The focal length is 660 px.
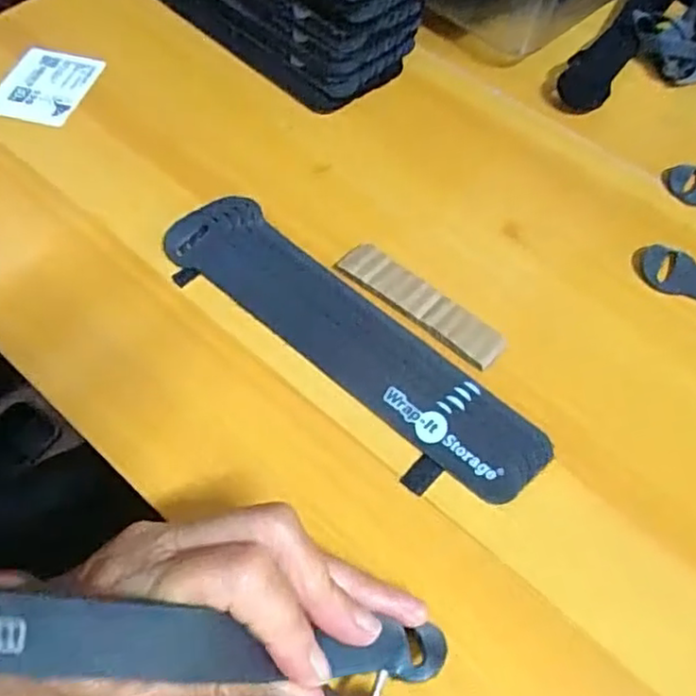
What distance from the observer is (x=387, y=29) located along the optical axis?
14.77 inches

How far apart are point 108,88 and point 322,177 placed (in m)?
0.15

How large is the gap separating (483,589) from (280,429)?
0.336 ft

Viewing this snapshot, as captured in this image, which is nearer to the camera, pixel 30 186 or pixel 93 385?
pixel 93 385

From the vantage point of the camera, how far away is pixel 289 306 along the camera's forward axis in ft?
1.02

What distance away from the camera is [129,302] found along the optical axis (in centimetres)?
31.3

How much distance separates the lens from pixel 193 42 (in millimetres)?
423

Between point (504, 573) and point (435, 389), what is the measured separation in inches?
3.14

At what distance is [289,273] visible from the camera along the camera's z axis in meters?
0.32

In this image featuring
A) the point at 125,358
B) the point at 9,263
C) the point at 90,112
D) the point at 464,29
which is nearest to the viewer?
the point at 125,358

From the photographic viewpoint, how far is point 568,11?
0.43m

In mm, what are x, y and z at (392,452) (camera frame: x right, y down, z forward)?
(18, 44, 274)

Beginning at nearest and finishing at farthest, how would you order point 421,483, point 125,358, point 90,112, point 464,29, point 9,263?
point 421,483
point 125,358
point 9,263
point 90,112
point 464,29

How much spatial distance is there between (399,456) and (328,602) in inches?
3.13

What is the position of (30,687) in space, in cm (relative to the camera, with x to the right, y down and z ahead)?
(-10.2, 10.9, 21.3)

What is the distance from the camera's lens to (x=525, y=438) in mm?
270

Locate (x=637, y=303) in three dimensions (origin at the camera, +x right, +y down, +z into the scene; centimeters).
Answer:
(14.3, -2.2, 32.2)

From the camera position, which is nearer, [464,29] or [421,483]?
[421,483]

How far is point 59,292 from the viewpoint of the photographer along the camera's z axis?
31.6 cm

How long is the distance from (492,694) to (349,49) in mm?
323

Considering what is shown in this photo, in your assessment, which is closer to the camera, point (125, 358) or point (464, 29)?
point (125, 358)

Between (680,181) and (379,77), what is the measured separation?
0.18m

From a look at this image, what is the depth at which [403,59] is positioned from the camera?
0.40m
